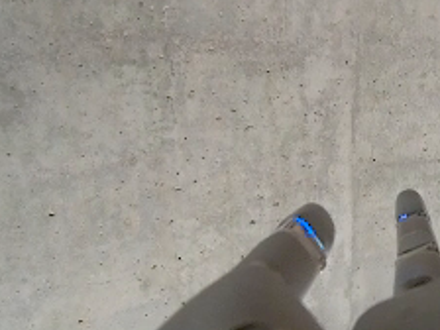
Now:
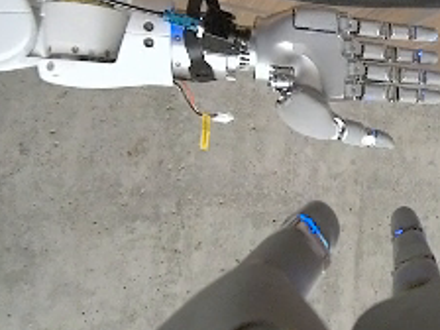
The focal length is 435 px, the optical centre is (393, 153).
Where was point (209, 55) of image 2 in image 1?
out of view
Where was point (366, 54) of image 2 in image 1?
out of view
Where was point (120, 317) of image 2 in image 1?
[120, 160]
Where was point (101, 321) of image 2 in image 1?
[101, 163]
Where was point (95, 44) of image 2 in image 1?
out of view
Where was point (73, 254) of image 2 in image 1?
[63, 97]
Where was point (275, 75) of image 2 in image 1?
out of view
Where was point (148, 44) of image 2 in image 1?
out of view
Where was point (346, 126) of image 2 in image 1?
out of view
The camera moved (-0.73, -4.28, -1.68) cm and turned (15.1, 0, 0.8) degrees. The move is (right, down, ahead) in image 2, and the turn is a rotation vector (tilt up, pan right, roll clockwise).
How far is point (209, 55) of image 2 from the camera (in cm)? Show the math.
Same point in image 1: out of view, so can't triangulate
Estimated depth ≈ 42.4 cm
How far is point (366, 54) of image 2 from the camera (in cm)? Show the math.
Same point in image 1: out of view, so can't triangulate
Estimated depth ≈ 50.9 cm
